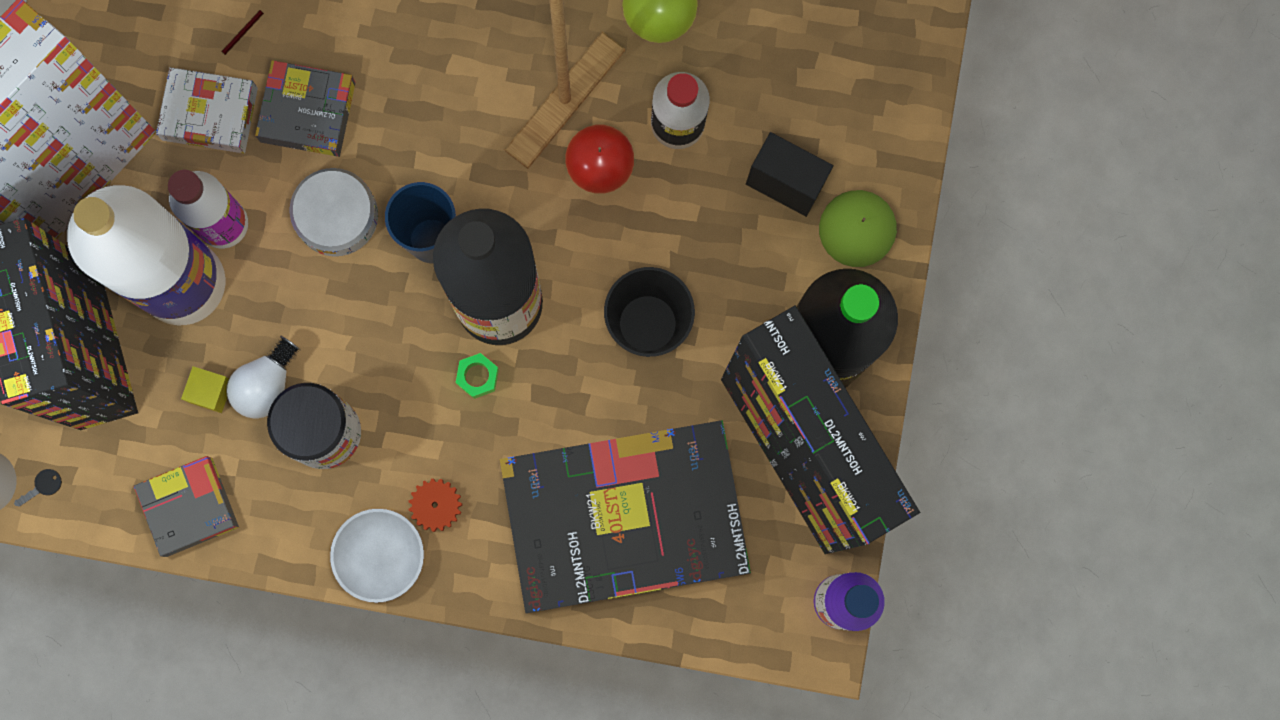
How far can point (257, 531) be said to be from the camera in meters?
1.733

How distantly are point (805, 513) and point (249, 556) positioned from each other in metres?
0.550

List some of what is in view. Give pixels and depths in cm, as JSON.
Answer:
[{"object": "bulb", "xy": [260, 381], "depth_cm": 170.0}, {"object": "book", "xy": [624, 516], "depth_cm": 171.4}]

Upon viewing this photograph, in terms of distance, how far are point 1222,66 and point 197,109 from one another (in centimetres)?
158.3

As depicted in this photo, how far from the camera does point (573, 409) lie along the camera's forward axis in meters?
1.755

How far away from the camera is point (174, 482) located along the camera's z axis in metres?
1.710

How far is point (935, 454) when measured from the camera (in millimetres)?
2529

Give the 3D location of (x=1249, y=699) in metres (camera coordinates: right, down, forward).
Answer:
(0.868, 0.483, 2.489)

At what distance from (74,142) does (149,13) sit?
0.729 feet

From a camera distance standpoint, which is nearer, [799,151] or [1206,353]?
[799,151]

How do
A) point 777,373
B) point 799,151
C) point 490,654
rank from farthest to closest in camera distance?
1. point 490,654
2. point 799,151
3. point 777,373

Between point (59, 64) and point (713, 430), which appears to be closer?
point (59, 64)

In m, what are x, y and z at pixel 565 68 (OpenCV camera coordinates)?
(-0.071, -0.279, 1.671)

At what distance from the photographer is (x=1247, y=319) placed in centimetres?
256.5

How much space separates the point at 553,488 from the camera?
171.7cm

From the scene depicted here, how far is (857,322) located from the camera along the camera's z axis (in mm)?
1470

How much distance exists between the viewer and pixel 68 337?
5.140ft

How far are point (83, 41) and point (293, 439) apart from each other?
1.641ft
